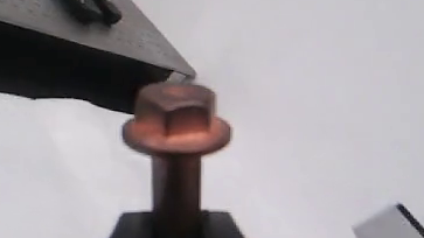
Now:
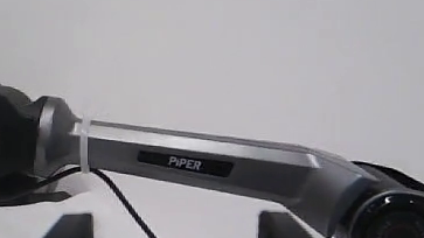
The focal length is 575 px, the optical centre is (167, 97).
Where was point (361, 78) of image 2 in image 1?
out of view
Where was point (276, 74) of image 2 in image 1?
out of view
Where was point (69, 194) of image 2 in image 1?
hidden
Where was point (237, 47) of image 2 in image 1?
[420, 10]
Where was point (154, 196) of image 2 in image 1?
[271, 147]
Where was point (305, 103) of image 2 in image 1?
out of view
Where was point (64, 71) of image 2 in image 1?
out of view
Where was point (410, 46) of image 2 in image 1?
out of view
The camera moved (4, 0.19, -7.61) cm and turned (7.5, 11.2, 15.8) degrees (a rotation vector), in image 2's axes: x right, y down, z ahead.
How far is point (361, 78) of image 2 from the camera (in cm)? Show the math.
Match in image 1: out of view, so can't triangulate
Depth by eye ≈ 83.0 cm
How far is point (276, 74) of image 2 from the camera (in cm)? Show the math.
Match in image 1: out of view, so can't triangulate
Depth by eye ≈ 88.2 cm
